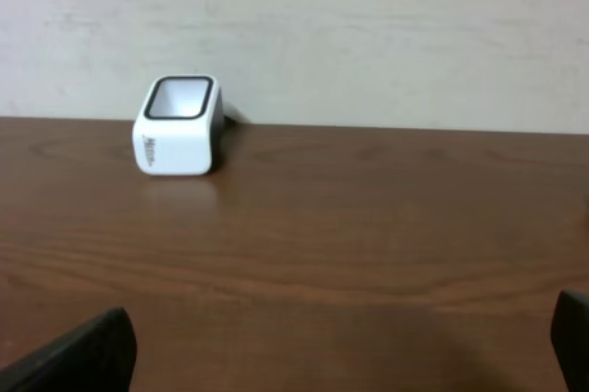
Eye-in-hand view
[request] side-to-side offset of the scanner from fingertips
[reply] left 17.1 cm
[request] Tell me the along-axis distance from the gripper's tips to the scanner.
[reply] 36.5 cm
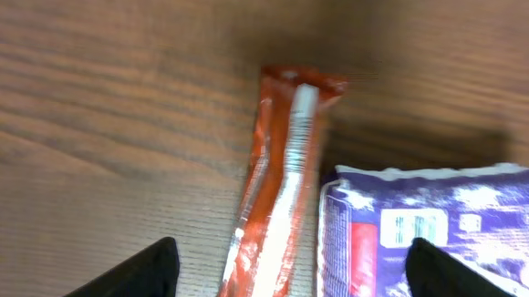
[request] side-to-side offset of the orange-red packet at (275, 195) from fingertips
[reply] left 0.9 cm
[request] Tell me the along-axis distance from the gripper's tips to the purple packet at (436, 231).
[reply] 4.6 cm
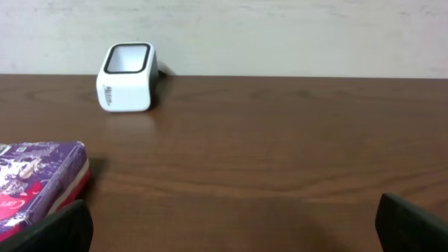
[request] side-to-side offset of the scanner from fingertips
[reply] left 16.6 cm
[request] Tell me the along-axis distance from the gripper's tips to the scanner.
[reply] 37.8 cm
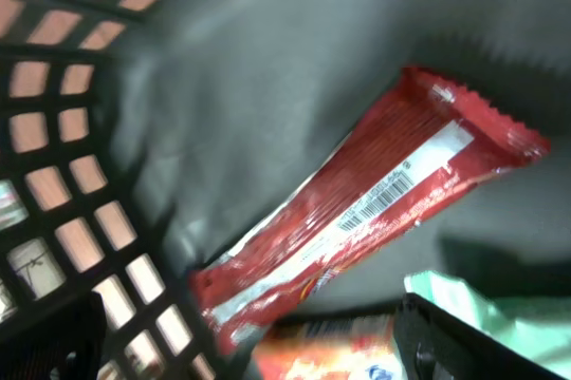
[request] side-to-side offset of the red wrapper at (372, 201) from fingertips
[reply] right 4.6 cm
[request] Tell me the along-axis distance from the gripper's tips to the orange packet at (332, 354).
[reply] 3.6 cm
